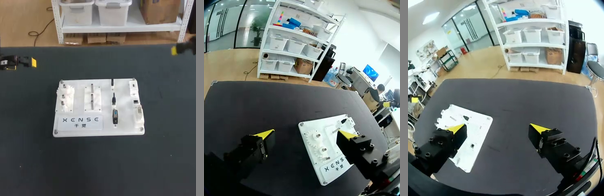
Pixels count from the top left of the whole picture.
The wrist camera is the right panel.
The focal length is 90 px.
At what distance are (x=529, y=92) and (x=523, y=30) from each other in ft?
3.64

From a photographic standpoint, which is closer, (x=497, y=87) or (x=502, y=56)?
(x=497, y=87)

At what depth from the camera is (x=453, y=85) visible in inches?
23.18

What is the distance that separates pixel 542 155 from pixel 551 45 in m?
1.34

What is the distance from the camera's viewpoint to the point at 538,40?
3.246 ft

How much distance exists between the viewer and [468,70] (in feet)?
6.82

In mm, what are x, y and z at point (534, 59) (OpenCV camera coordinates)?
(464, -625, 1262)

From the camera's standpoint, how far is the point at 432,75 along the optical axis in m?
2.56

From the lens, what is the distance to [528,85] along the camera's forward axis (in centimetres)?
40.2

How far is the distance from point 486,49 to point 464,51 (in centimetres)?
107.1

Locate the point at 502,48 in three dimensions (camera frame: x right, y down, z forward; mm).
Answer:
(-56, -839, 1280)

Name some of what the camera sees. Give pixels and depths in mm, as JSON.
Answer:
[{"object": "board", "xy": [477, 122], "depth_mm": 338}]

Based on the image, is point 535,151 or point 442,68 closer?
point 535,151

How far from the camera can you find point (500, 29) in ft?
4.45

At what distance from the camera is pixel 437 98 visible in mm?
556

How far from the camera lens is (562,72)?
122.8cm

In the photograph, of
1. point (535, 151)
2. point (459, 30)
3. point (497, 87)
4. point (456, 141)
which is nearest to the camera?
point (456, 141)

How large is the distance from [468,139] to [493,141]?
0.350 feet
